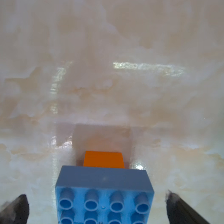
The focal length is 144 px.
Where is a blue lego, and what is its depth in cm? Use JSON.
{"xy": [103, 210], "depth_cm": 9.0}
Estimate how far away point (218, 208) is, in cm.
14.7
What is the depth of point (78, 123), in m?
0.117
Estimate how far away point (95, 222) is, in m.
0.092
